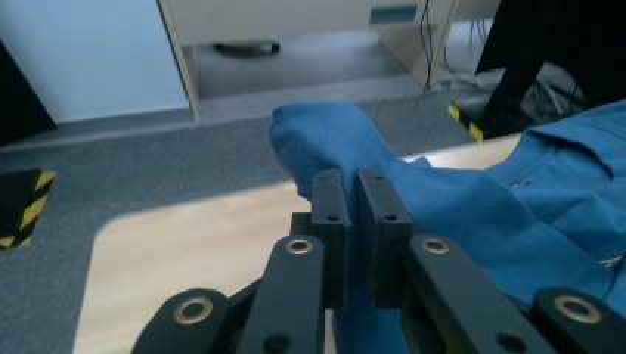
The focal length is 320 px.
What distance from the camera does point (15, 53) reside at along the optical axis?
3.431 feet

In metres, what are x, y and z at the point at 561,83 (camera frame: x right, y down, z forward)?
(1.250, -0.473, 1.600)

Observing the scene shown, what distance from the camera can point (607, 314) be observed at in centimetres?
5.4

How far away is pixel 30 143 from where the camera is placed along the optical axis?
1.274 m

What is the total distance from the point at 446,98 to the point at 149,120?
4.501 feet

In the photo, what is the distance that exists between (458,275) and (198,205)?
324 millimetres

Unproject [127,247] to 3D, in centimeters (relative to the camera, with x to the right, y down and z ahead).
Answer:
(-18.1, 6.8, 31.1)

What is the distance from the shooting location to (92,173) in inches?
46.29

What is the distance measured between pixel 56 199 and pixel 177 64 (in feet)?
2.099

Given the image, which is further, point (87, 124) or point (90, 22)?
point (87, 124)

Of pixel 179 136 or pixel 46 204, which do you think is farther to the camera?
pixel 179 136

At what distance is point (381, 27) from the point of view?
53.86 inches

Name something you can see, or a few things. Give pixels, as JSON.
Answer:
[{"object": "blue cloth", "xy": [332, 139]}]

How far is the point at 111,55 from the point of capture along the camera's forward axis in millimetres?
1130

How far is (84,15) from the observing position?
1023 millimetres

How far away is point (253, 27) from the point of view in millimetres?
1219

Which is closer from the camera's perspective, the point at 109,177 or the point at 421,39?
the point at 109,177

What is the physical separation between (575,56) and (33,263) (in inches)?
79.90
